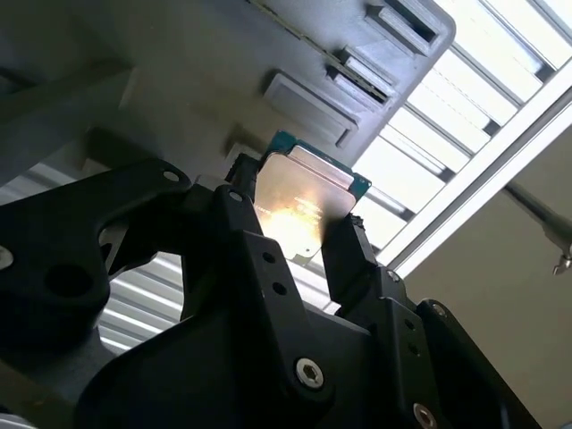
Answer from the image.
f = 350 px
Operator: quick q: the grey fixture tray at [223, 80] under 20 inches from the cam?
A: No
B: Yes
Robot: B
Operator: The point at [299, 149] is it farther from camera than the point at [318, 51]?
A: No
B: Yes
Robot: A
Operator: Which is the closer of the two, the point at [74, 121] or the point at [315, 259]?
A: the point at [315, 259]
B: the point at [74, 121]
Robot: B
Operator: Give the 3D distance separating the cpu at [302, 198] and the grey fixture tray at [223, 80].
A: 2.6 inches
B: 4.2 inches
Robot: B
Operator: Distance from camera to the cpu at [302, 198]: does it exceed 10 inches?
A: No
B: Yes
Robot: A
